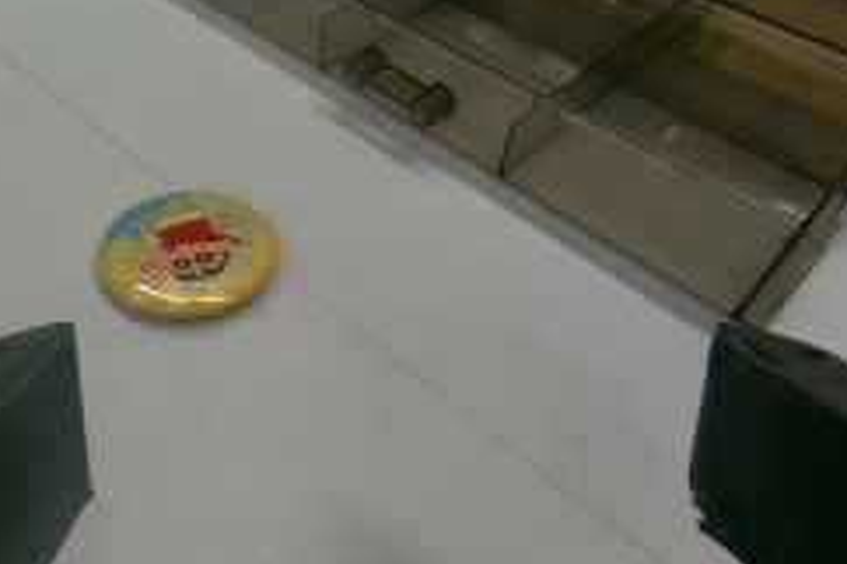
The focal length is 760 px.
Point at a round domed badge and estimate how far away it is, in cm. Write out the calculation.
Location: (190, 246)
Edges: (99, 255), (278, 255)
Apparent span = 278 − 99 = 179 px
Physical span ≈ 4.3 cm
Depth = focal length × physical span ÷ apparent span = 760 × 4.3 ÷ 179 = 18.3 cm
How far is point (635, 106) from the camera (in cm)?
24.1
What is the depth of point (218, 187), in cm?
21.1
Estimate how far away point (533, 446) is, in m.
0.164
